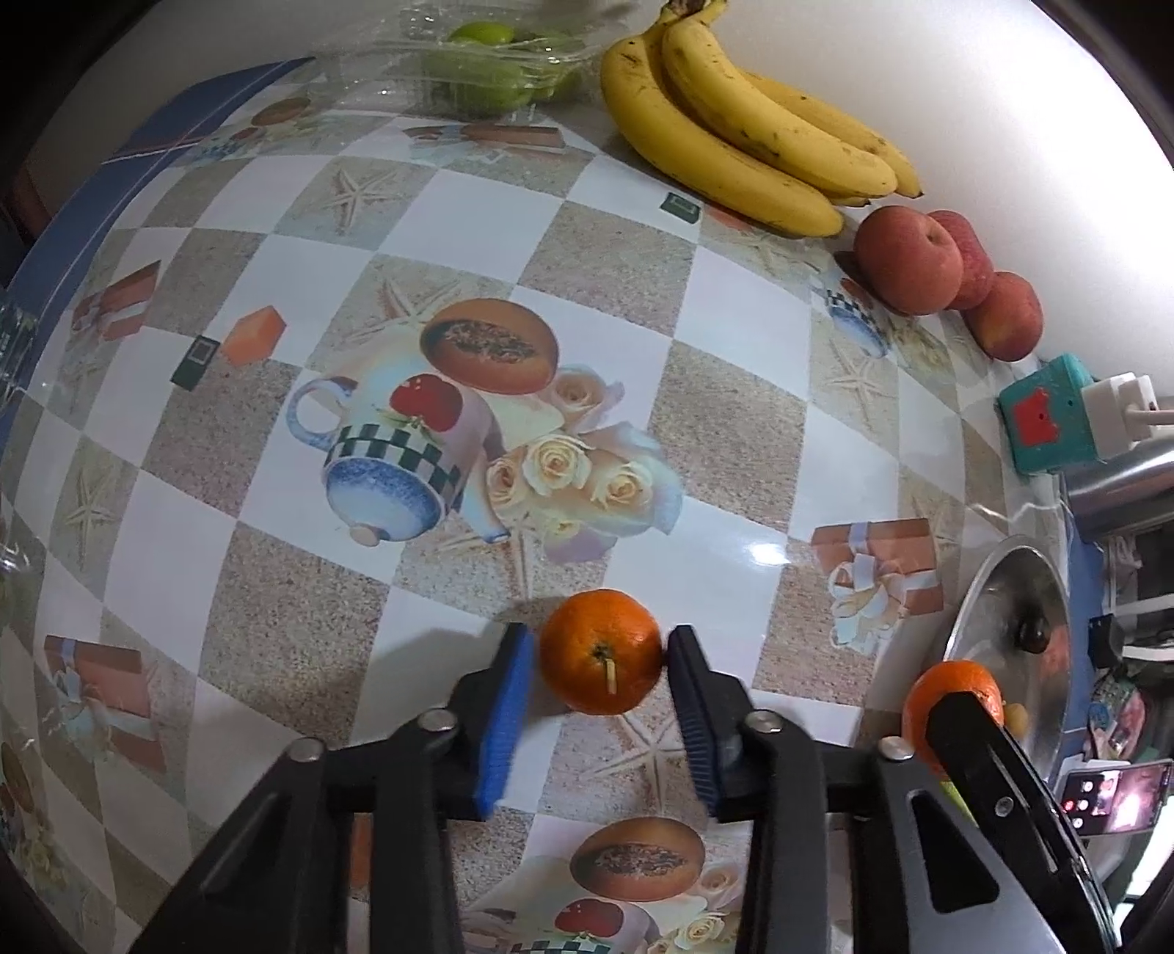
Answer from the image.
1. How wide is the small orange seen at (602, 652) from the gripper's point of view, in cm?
I'd say 3.5 cm.
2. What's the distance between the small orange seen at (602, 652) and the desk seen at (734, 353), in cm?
13.4 cm
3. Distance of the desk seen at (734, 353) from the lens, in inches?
Somewhere near 6.9 in.
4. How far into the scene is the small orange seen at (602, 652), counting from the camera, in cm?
The depth is 11.6 cm.
